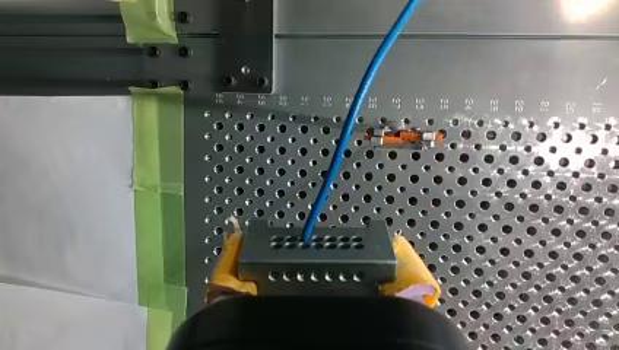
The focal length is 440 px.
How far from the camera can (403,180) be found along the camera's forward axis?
0.388 m

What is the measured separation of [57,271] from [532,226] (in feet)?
1.517

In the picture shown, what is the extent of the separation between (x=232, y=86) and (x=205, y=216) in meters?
0.125

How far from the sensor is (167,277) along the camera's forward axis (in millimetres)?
436

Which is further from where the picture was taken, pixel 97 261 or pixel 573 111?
pixel 97 261

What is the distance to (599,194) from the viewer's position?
0.367 m

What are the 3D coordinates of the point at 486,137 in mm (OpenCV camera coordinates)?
(149, -42, 374)

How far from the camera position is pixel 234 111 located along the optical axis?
402 mm

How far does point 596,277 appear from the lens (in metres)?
0.377

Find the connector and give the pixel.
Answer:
[317,253]

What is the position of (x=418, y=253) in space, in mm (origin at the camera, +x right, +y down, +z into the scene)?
(96, 59, 396)

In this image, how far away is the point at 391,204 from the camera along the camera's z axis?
39.3cm

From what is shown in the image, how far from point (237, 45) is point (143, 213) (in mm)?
184

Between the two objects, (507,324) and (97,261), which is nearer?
(507,324)

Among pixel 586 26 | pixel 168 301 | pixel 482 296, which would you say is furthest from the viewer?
pixel 168 301

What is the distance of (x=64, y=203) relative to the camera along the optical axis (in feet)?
1.455

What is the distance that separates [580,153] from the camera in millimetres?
364

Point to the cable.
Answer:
[351, 124]

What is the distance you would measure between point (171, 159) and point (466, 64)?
0.277 metres
